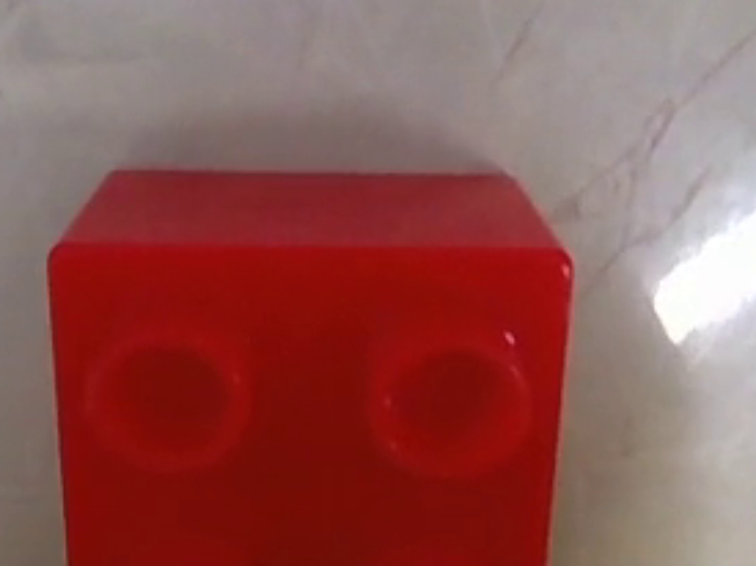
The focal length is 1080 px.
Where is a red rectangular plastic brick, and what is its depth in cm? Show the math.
Location: (306, 364)
Edge pixels: (70, 538), (545, 538)
Apparent span = 545 - 70 = 475 px
Physical span: about 3.1 cm
Distance = focal length * physical span / apparent span = 1080 * 3.1 / 475 = 7.0 cm
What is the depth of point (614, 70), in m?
0.079
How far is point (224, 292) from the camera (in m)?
0.065
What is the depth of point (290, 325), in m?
0.066
